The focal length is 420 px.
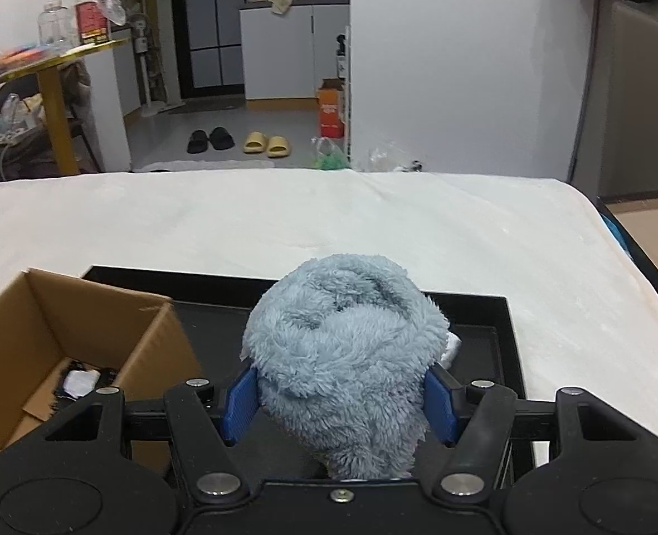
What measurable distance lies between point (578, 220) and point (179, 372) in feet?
1.524

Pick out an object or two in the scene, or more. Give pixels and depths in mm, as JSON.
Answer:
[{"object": "fluffy grey-blue plush toy", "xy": [345, 359], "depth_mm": 123}, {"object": "black tray", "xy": [506, 320], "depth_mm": 280}]

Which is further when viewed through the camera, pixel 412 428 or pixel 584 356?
pixel 584 356

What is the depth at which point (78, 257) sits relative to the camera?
436 mm

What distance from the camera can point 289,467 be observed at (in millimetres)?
228

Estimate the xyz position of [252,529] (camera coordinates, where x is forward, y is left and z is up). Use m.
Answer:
(0.052, 0.011, -0.038)

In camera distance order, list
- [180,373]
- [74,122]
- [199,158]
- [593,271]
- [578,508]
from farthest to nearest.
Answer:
[199,158] → [74,122] → [593,271] → [180,373] → [578,508]

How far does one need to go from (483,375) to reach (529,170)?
134.1 centimetres

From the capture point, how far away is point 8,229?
504mm

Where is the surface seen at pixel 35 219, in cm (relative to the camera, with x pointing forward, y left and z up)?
(52.8, 45.7, 7.3)

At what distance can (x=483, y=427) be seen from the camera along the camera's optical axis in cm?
7.9

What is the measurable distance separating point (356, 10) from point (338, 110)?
2.402 feet

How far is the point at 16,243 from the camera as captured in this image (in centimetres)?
47.0

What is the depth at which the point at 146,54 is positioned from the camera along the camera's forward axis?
2.458 meters

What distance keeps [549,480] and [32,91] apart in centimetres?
174.9

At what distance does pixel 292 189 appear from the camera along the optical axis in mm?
553

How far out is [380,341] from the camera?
0.127 metres

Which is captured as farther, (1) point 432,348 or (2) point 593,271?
(2) point 593,271
